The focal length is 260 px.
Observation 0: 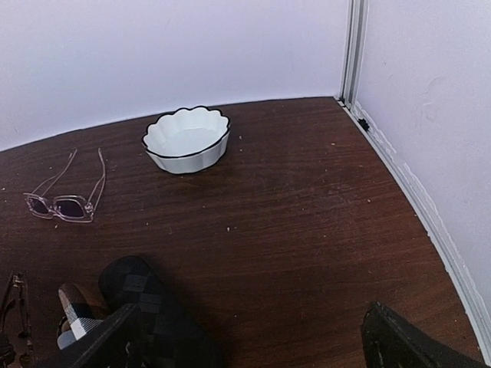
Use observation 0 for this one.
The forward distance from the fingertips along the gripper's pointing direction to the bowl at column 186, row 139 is 35.8 cm.
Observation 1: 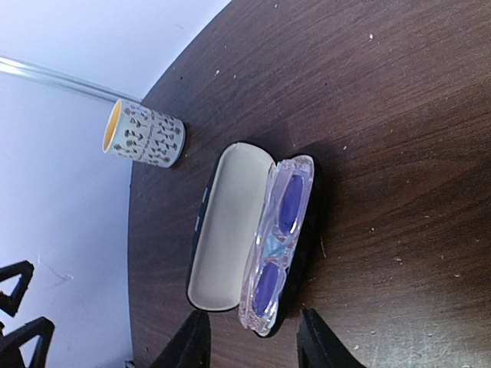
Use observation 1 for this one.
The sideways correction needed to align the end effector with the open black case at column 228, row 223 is 1.9 cm left.
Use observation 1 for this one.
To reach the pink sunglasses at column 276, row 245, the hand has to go right.
